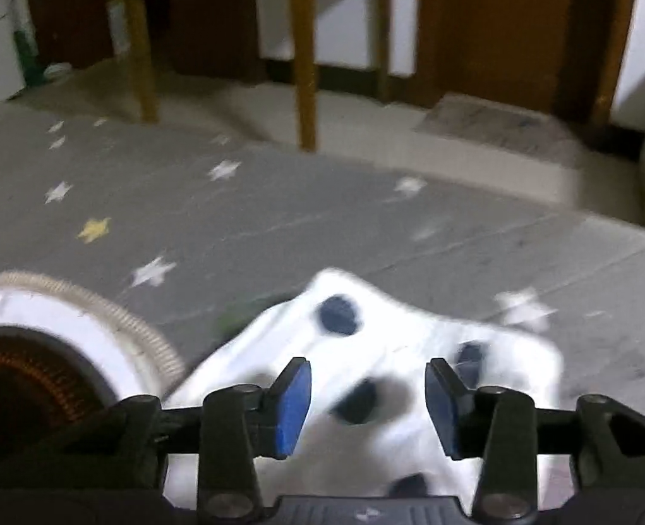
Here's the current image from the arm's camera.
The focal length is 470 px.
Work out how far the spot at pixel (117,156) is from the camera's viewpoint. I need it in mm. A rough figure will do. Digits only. 371
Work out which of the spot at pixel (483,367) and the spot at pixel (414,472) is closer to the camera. spot at pixel (414,472)
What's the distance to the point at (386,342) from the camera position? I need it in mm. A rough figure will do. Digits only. 185
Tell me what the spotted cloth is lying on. The spotted cloth is lying on a grey surface patterned with stars.
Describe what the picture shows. A black two-fingered gripper is held over a white cloth with dark spots on a grey surface patterned with stars, with a round woven-rimmed item at the left and wooden legs in the background.
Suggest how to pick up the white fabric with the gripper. Pinch a raised fold and lift gently.
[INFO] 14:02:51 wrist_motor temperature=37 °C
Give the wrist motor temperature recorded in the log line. The wrist motor temperature is 37 °C.
